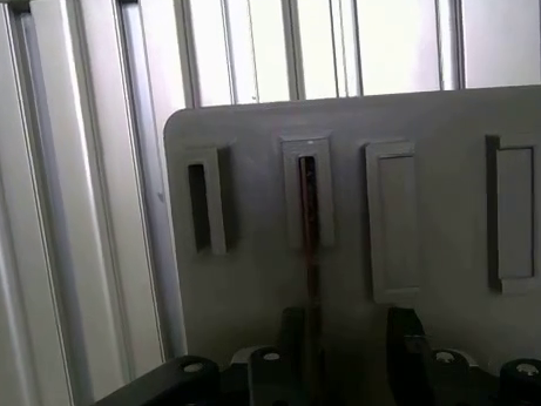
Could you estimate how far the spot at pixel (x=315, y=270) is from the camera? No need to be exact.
17 centimetres
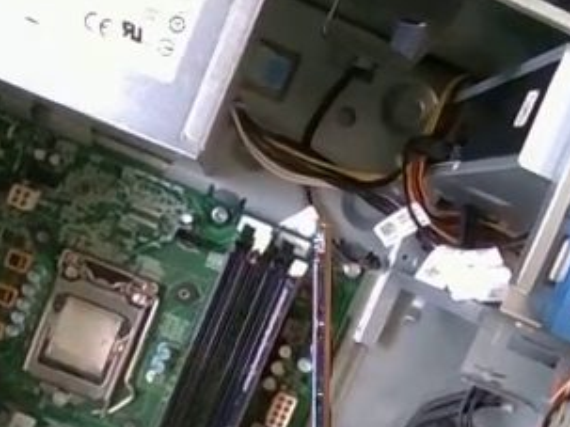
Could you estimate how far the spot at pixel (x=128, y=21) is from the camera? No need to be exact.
23 centimetres
